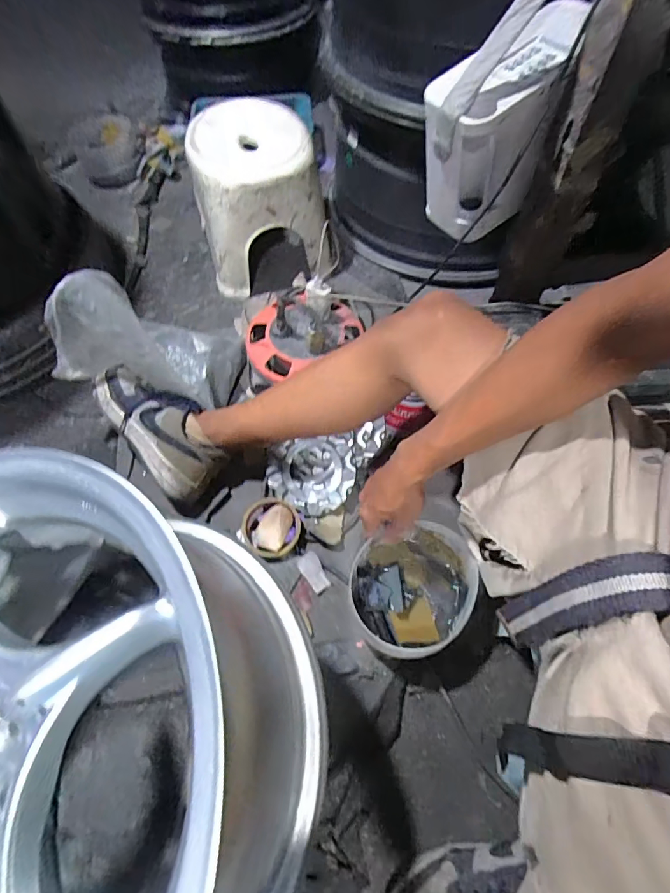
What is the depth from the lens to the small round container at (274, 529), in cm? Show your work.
Edge pixels: (239, 529), (302, 529)
True size parallel to the image plane ≈ 9.5 cm
Size in pixels = 302 − 239 = 63 px
Focal length ≈ 440 px
Distance from the camera = focal length × true size ÷ size in pixels = 440 × 9.5 ÷ 63 = 66.3 cm
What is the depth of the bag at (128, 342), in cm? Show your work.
Edge pixels: (44, 318), (245, 359)
True size parallel to the image plane ≈ 33.1 cm
Size in pixels = √((245 − 44)² + (359 − 318)²) = 205 px
Distance from the camera = focal length × true size ÷ size in pixels = 440 × 33.1 ÷ 205 = 71.0 cm
